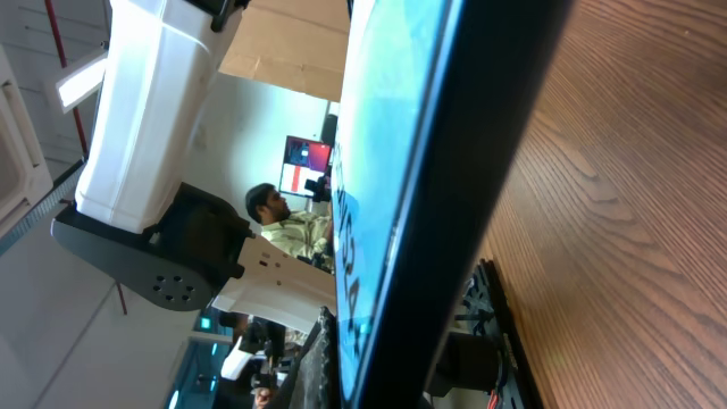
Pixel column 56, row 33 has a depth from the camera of 328.5 centimetres.
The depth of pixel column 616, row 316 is 31.8 centimetres.
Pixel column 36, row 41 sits 328.5 centimetres from the camera.
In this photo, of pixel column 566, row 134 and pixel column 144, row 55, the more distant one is pixel column 566, row 134.
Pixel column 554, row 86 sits 47.5 centimetres from the camera.
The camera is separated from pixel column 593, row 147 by 38.6 centimetres.
